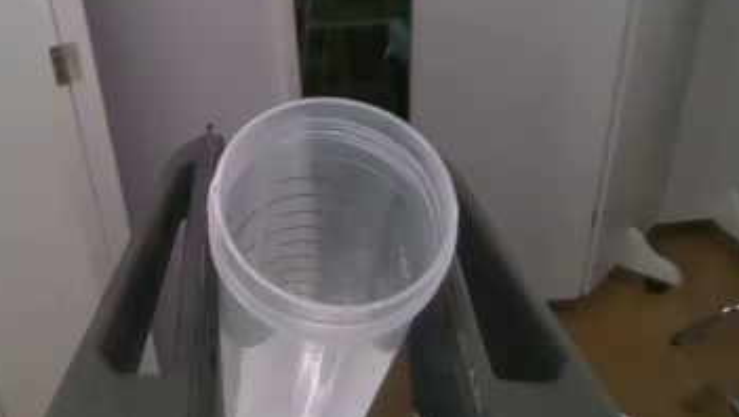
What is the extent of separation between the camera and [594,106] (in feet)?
4.701

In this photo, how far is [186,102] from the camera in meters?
0.951

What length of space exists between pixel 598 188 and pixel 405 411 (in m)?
0.612

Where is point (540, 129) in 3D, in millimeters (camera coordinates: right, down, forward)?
(332, -159, 1446)

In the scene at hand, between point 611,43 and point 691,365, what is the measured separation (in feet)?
2.221

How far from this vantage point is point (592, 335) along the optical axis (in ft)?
5.268

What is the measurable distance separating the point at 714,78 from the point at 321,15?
1211mm

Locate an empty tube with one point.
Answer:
[323,302]

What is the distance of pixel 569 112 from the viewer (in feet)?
4.714

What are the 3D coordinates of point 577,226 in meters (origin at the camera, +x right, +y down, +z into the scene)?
(0.435, 0.037, 1.563)

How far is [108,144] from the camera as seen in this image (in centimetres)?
75.6

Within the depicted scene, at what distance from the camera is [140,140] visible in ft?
3.292

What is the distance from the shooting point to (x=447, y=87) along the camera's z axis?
1363mm

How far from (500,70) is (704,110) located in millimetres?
677

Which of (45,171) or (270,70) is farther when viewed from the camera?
(270,70)

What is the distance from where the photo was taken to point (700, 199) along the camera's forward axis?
1903mm

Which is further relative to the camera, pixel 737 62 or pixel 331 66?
pixel 331 66

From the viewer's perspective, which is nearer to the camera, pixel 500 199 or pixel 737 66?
pixel 500 199
